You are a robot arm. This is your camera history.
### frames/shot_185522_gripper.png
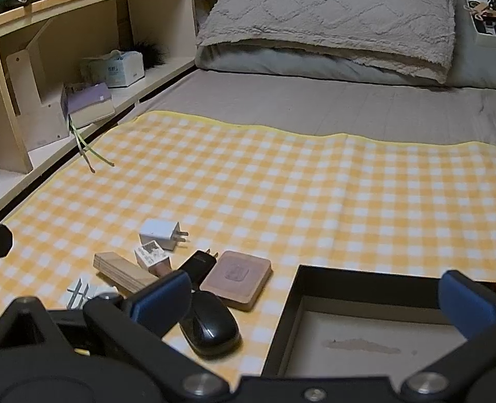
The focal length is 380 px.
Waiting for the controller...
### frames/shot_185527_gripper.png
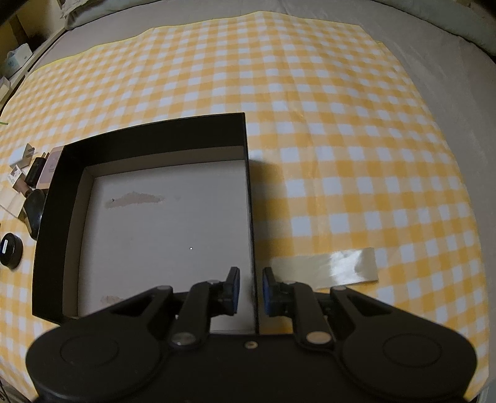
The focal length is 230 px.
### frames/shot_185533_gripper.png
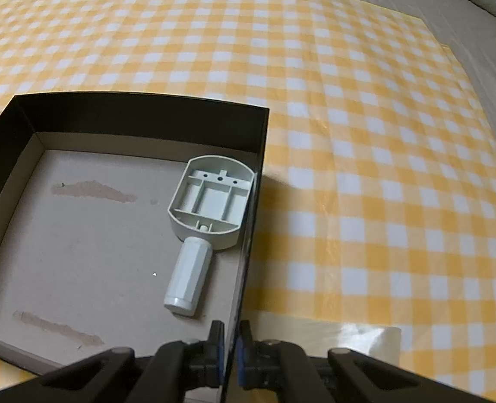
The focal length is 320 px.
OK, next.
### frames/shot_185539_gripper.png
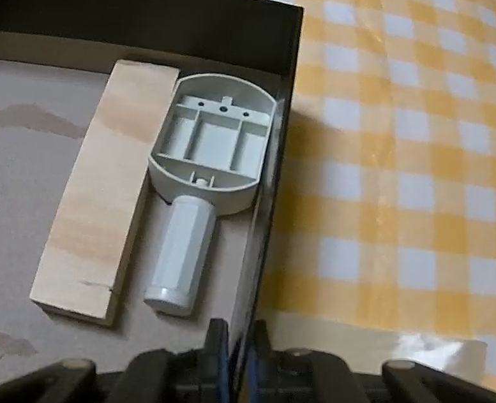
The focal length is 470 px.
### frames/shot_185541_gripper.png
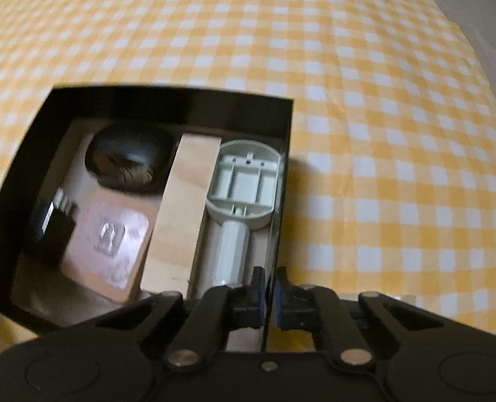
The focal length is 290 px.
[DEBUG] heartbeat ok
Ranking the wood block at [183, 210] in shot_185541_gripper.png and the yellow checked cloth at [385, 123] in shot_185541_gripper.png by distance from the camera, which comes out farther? The yellow checked cloth.
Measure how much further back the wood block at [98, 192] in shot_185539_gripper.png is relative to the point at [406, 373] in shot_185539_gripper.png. About 11.0 cm.
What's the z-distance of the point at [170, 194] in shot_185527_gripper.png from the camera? About 22.8 cm.
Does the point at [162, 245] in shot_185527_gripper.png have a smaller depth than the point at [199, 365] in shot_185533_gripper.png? Nope.
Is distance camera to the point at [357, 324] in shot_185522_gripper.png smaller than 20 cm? Nope.
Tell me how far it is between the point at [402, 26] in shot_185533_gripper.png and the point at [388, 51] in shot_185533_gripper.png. About 12.0 cm.
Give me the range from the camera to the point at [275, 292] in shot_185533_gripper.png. About 20.4 cm.
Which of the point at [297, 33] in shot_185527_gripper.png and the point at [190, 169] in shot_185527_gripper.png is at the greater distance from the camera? The point at [297, 33] in shot_185527_gripper.png.
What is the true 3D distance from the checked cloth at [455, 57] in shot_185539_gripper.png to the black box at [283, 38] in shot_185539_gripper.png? About 13.7 cm.
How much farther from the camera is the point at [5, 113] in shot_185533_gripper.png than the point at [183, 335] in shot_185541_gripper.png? 12.2 cm.
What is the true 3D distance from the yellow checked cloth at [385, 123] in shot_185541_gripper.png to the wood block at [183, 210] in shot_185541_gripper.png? About 20.4 cm.
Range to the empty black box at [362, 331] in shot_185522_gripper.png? About 37.1 cm.
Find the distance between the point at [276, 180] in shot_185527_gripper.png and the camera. About 23.2 cm.
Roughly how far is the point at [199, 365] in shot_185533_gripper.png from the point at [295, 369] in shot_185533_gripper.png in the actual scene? About 2.9 cm.
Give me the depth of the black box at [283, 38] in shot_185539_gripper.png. About 20.3 cm.
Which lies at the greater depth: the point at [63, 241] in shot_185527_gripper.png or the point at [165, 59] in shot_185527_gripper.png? The point at [165, 59] in shot_185527_gripper.png.
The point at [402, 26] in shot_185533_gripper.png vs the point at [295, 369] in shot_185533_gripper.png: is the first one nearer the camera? Nope.
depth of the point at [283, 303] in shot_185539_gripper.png About 20.1 cm.
